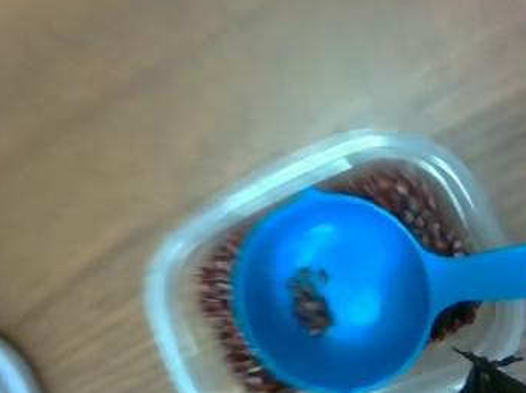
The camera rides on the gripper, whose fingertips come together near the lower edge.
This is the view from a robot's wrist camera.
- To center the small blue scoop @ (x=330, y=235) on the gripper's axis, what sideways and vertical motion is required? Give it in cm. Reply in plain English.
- Aligning the claw with the small blue scoop @ (x=330, y=235) in the gripper frame takes 5.5 centimeters right and 5.0 centimeters down.
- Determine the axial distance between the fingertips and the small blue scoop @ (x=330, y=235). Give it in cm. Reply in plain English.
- The along-axis distance from the fingertips to the small blue scoop @ (x=330, y=235) works out to 15.9 centimeters.
